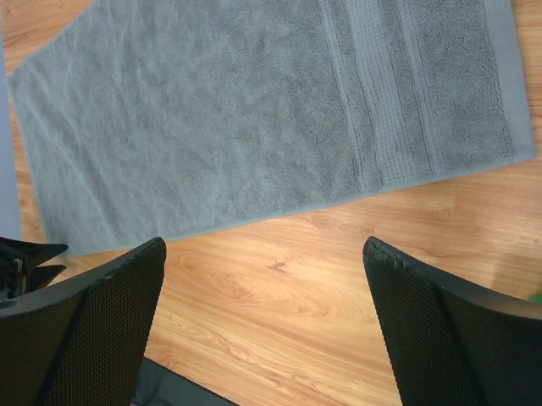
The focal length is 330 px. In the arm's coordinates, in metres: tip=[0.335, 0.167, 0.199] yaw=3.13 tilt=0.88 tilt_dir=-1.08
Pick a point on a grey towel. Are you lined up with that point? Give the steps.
Grey towel: at (175, 118)
Where the gripper would land if lowered vertically: (365, 202)
Error right in the image ~ -0.236 m
Error up in the image ~ 0.092 m
Image right, in the arm's axes = (cos(yaw), sin(yaw)) = (cos(3.13), sin(3.13)) = (-1.000, 0.012)
Image up, in the arm's axes = (-sin(yaw), cos(yaw)) = (-0.012, -1.000)
Move = error right * image right + error up * image up = -0.236 * (-1.000, 0.012) + 0.092 * (-0.012, -1.000) = (0.235, -0.095) m
Goal = tip + move = (0.335, 0.167) + (0.235, -0.095) = (0.570, 0.072) m
Length of the move = sqrt(0.235**2 + (-0.095)**2) = 0.253 m
Lined up (within 0.02 m)? 0.253 >= 0.02, so no
